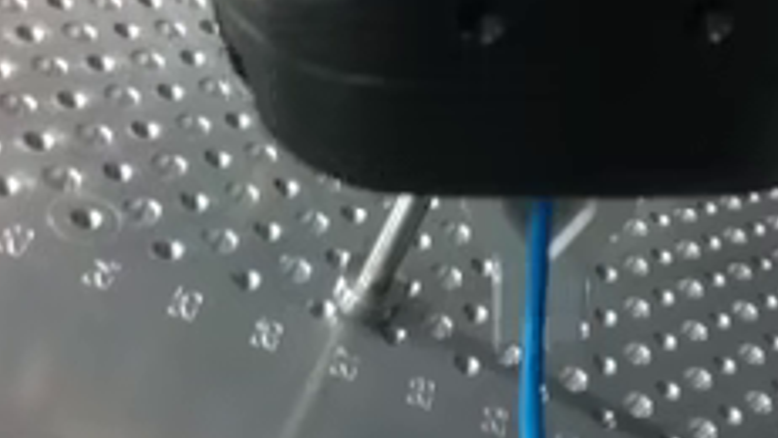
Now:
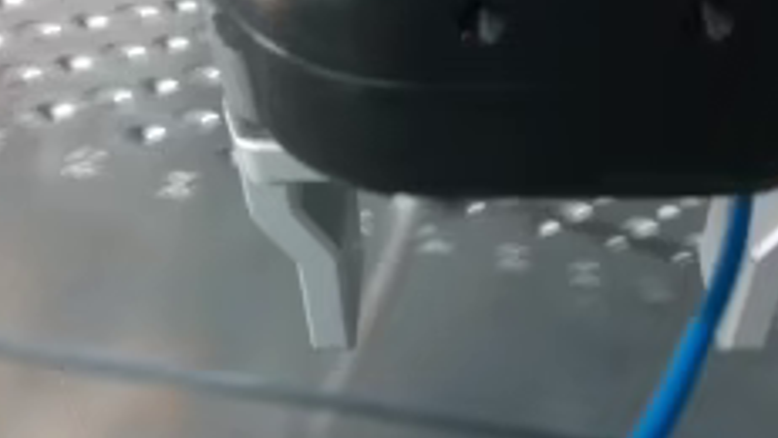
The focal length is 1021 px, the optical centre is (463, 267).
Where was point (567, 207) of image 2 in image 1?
[499, 348]
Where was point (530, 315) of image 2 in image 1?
out of view
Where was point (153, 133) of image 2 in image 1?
[93, 219]
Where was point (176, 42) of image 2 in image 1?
[154, 128]
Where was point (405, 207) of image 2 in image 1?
[324, 327]
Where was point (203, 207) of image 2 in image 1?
[114, 302]
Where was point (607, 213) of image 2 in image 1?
[540, 361]
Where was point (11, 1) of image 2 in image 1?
[7, 70]
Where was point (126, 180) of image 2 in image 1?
[46, 265]
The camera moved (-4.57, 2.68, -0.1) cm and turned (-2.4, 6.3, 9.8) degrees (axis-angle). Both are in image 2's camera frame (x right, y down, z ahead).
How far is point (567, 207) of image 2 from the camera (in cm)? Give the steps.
In image 1: (499, 348)
Lens distortion: small
With the camera's turn undone = (499, 348) rotated by (2.4, -6.3, -9.8) degrees = (397, 308)
Disparity in x = 397 - 567 = -170 px
Pixels from centre = 397 - 463 = -66 px
Depth = (focal length × move right - pixels from centre × move ahead) / disparity = (1021 × (-4.57) - (-66) × (-0.1)) / (-170) = (-4665.97 - 6.6) / (-170) = -4672.57 / (-170) = 27.5 cm
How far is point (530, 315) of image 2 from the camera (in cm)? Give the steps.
In image 1: out of view, so can't triangulate
Depth ≈ 23.5 cm
